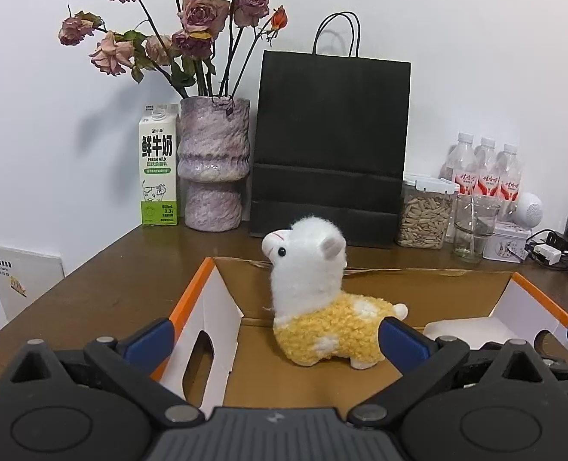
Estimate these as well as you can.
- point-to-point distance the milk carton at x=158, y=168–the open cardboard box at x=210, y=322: 41.7 cm
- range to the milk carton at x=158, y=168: 56.2 cm
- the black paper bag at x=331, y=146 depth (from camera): 51.8 cm
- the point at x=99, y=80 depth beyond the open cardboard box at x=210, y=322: 37.4 cm
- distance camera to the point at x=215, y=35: 41.3 cm
